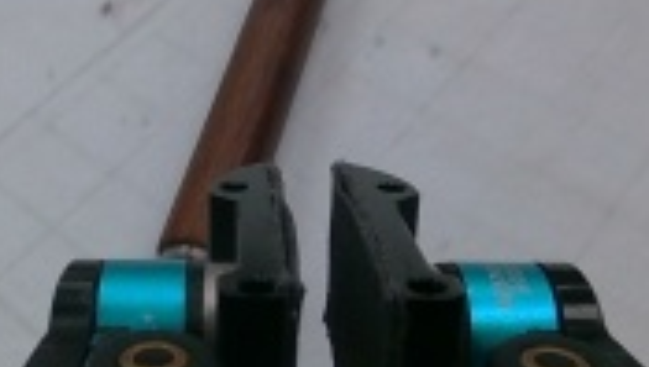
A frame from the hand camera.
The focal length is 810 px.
Can you tell how far the handle at (257, 68) is from the camera, in millimeters? Answer: 190
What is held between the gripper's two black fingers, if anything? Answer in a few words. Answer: Nothing, the gap is empty
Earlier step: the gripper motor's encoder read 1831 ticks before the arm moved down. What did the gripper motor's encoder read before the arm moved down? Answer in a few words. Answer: 1831 ticks
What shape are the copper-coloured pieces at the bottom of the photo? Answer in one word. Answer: Round
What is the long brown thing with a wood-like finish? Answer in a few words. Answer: A wooden handle
